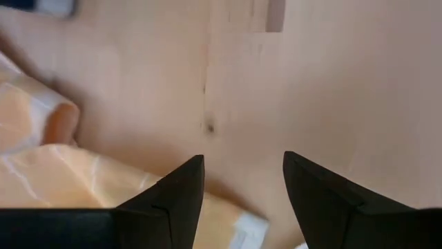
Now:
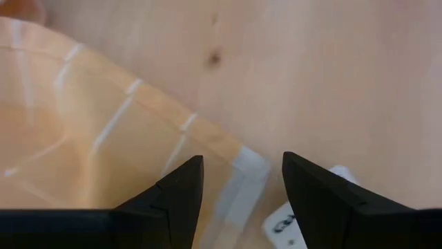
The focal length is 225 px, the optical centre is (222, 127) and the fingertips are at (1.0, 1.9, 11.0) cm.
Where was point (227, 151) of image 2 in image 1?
[230, 214]
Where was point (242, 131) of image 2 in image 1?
[244, 195]
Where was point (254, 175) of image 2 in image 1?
[254, 234]
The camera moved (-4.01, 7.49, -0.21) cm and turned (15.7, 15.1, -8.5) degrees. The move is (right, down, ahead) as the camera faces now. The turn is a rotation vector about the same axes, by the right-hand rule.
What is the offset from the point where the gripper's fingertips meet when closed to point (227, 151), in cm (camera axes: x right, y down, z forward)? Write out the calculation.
Same point in image 1: (230, 214)
Lens distortion: small
Corrected for the turn = (230, 214) rotated by (-15.7, -15.1, 8.5) degrees = (145, 296)
Disparity in y = 296 - 151 = 145 px
Pixels from centre = 296 - 127 = 169 px
Depth = (focal length · move down - pixels from centre · move ahead) / disparity = (225 · 7.49 - 169 · (-0.21)) / 145 = (1685.25 - (-35.49)) / 145 = 1720.74 / 145 = 11.9 cm
Right of the camera = (x - centre x) · depth / focal length = (227 - 222) · 11.9 / 225 = 0.3 cm
Down from the camera = (y - centre y) · depth / focal length = (151 - 127) · 11.9 / 225 = 1.3 cm
From the fingertips = (right, down, depth) - fingertips = (0.3, 1.3, 11.9) - (1.0, 1.9, 11.0) = (-0.7, -0.6, 0.9) cm
Between the fingers? maybe
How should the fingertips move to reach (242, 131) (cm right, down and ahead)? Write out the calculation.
Same point in image 1: (244, 195)
Lens distortion: small
Corrected for the turn = (244, 195) rotated by (-15.7, -15.1, 8.5) degrees = (166, 271)
Disparity in y = 271 - 131 = 140 px
Pixels from centre = 271 - 127 = 144 px
Depth = (focal length · move down - pixels from centre · move ahead) / disparity = (225 · 7.49 - 144 · (-0.21)) / 140 = (1685.25 - (-30.24)) / 140 = 1715.49 / 140 = 12.3 cm
Right of the camera = (x - centre x) · depth / focal length = (242 - 222) · 12.3 / 225 = 1.1 cm
Down from the camera = (y - centre y) · depth / focal length = (131 - 127) · 12.3 / 225 = 0.2 cm
From the fingertips = (right, down, depth) - fingertips = (1.1, 0.2, 12.3) - (1.0, 1.9, 11.0) = (0.1, -1.7, 1.3) cm
Between the fingers? no
